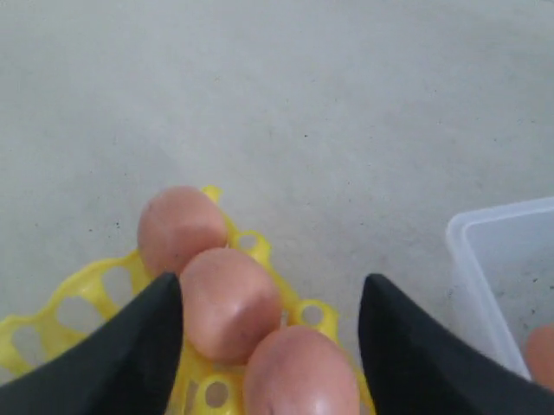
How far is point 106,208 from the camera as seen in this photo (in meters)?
0.29

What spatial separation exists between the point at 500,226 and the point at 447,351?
0.12 meters

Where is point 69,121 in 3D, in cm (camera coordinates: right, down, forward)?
(-16.8, -5.6, 35.1)

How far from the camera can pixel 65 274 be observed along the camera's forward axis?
0.863 ft

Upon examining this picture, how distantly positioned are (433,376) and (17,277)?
27.0 centimetres

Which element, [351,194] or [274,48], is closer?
[351,194]

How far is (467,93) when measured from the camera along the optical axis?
0.31 meters

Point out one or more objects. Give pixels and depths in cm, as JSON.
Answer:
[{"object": "tray", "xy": [87, 286], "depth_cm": 22.2}]

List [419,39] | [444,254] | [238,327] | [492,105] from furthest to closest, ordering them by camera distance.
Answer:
[419,39]
[492,105]
[444,254]
[238,327]

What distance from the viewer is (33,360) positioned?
0.22 metres

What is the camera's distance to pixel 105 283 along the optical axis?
0.782 ft

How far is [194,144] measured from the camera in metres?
0.32

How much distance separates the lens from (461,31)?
35.2 cm

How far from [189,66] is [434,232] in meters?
0.25

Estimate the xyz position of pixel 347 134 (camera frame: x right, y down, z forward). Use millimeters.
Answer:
(51, -39, 300)

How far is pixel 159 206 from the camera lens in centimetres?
19.7

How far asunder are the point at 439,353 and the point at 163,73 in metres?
0.35

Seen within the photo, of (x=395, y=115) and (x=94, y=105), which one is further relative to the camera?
(x=94, y=105)
